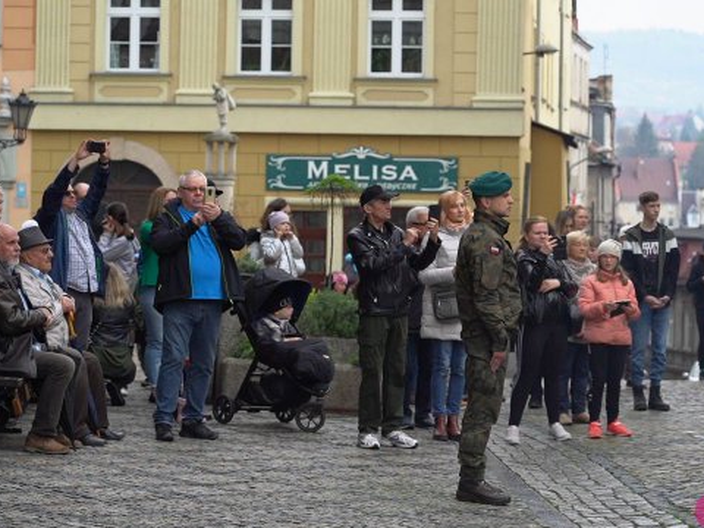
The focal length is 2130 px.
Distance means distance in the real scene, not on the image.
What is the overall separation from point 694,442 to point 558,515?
4.71 metres

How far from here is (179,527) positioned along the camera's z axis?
35.7ft

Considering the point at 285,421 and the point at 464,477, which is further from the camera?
the point at 285,421

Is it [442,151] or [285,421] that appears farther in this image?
[442,151]

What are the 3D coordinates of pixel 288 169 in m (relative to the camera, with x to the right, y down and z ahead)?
(-1.17, -1.73, 39.00)

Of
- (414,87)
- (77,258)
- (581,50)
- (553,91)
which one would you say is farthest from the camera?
(581,50)

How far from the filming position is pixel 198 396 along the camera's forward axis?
15.2 metres

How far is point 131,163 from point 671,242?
67.1 feet

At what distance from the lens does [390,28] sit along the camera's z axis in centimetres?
3882

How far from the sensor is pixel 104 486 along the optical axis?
486 inches

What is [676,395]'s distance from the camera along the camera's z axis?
73.5 feet

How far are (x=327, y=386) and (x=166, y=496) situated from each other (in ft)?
14.3

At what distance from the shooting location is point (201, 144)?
3905cm

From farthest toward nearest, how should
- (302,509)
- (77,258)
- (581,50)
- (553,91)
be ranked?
(581,50), (553,91), (77,258), (302,509)

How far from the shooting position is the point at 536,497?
12863mm

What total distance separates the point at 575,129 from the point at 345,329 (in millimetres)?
52080

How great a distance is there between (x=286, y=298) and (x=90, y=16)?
77.2 ft

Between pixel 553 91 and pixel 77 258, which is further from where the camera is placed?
pixel 553 91

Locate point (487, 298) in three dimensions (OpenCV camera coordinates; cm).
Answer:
(80, 20, 1256)

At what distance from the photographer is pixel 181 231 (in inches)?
583

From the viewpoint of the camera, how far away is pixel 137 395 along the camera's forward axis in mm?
19150

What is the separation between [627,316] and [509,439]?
80.2 inches

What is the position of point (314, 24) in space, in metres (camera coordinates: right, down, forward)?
(-0.68, -4.36, 38.75)
